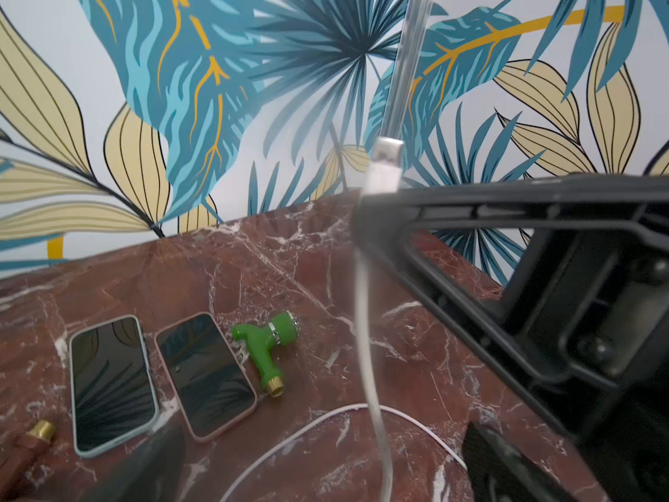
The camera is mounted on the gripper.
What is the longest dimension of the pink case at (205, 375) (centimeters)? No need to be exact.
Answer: Taking its longest dimension, the pink case at (205, 375) measures about 15 cm.
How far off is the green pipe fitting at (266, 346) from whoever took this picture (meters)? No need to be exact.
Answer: The range from the camera to the green pipe fitting at (266, 346) is 0.38 m.
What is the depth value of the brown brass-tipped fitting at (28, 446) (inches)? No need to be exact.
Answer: From the viewpoint of this photo, the brown brass-tipped fitting at (28, 446) is 11 in away.
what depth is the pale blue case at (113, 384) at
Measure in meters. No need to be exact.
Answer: The distance between the lens and the pale blue case at (113, 384) is 0.33 m.
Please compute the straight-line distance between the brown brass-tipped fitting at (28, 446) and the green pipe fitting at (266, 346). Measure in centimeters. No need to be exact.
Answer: The brown brass-tipped fitting at (28, 446) and the green pipe fitting at (266, 346) are 23 cm apart.
